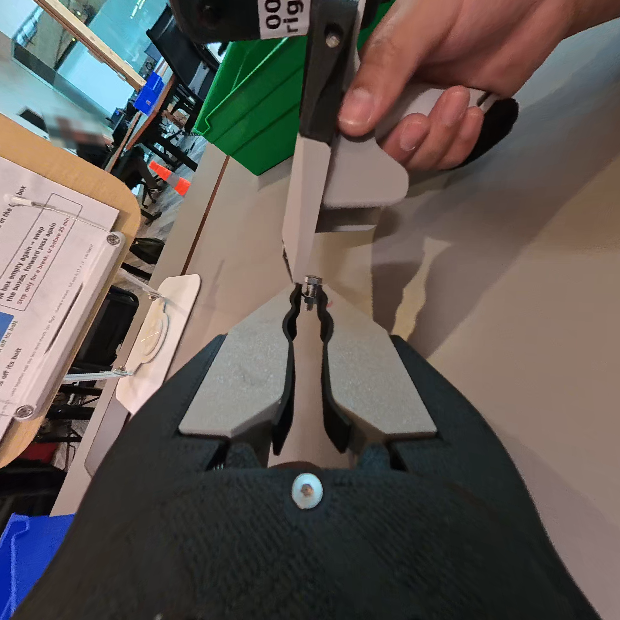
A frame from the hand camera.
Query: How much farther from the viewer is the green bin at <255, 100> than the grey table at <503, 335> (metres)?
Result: 0.151 m.
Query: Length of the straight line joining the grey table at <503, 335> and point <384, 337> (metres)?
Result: 0.094 m.
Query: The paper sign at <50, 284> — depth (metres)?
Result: 0.274 m.
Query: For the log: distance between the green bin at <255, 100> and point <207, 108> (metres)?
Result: 0.116 m.
